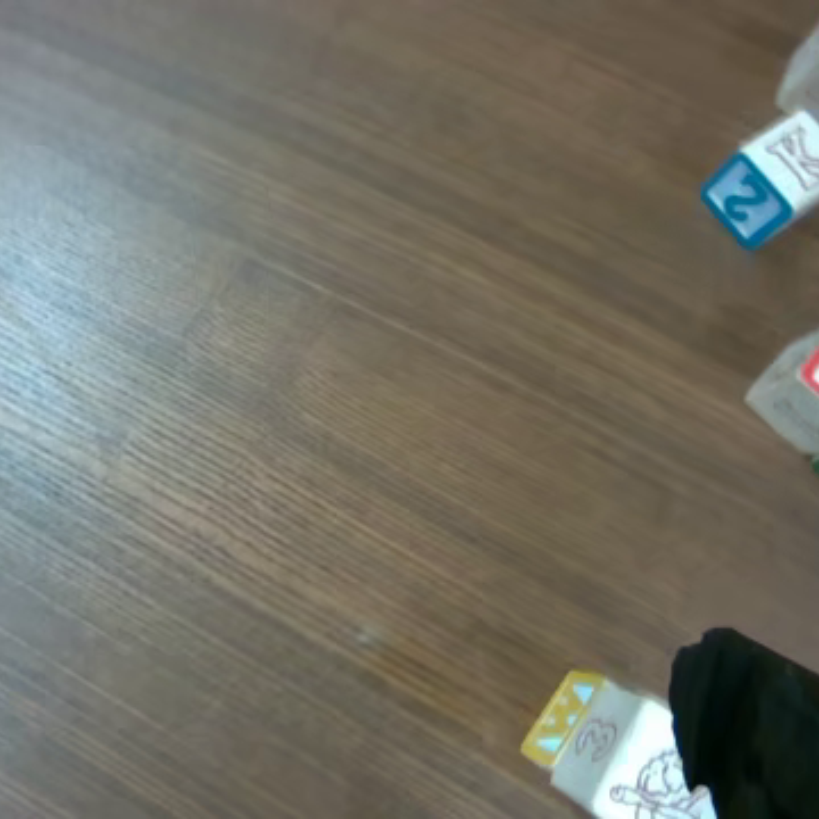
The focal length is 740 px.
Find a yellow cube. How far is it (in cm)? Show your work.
Position in the image: (567, 706)
Edge pixels: (533, 761), (589, 672)
Span in pixels = sqrt((589 - 533)**2 + (761 - 672)**2) = 105 px
True span ~ 3.1 cm
Depth = focal length * true span / span in pixels = 740 * 3.1 / 105 = 21.8 cm
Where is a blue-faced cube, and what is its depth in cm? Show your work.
Position in the image: (788, 169)
Edge pixels: (751, 142), (802, 214)
Span in pixels = sqrt((802 - 751)**2 + (214 - 142)**2) = 88 px
True span ~ 3.0 cm
Depth = focal length * true span / span in pixels = 740 * 3.0 / 88 = 25.2 cm
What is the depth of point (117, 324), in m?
0.261
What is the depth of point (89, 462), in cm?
24.8
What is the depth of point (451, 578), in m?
0.241
